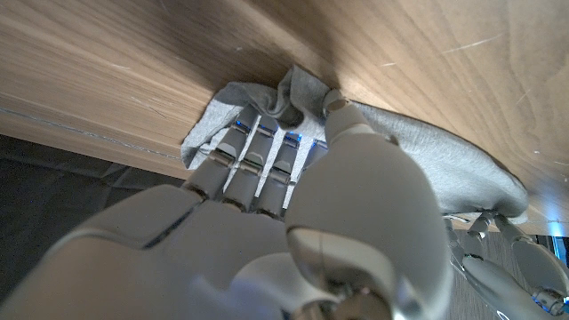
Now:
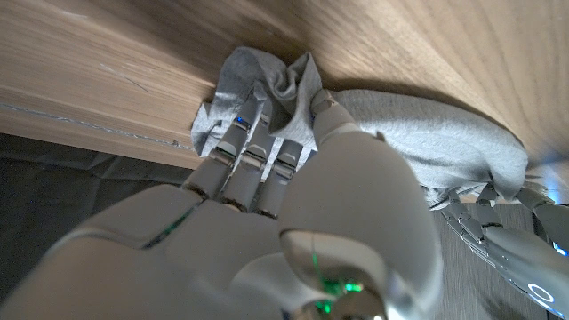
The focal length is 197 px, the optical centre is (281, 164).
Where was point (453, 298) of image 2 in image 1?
out of view
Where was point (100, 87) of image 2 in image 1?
[128, 112]
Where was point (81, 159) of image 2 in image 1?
[96, 168]
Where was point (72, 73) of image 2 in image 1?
[108, 101]
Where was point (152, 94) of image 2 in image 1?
[169, 120]
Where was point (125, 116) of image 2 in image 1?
[143, 134]
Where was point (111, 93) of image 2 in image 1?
[135, 117]
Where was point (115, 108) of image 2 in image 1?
[136, 128]
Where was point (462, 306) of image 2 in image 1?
out of view
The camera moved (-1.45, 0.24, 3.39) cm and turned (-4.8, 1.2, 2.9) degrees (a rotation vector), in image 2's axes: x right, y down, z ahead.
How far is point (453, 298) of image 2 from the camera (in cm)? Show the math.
In image 1: out of view, so can't triangulate
Depth ≈ 134.7 cm
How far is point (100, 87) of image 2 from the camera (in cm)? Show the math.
In image 1: (128, 112)
Lens distortion: small
Without the rotation = (128, 112) rotated by (4.8, -1.2, -2.9) degrees = (114, 101)
Shift in x = 114 - 100 = 14 px
Pixels from centre = 114 - 281 = -167 px
Depth = (focal length × move right - pixels from centre × move ahead) / shift = (197 × (-1.45) - (-167) × 3.39) / 14 = (-285.65 - (-566.13)) / 14 = 280.48 / 14 = 20.0 cm
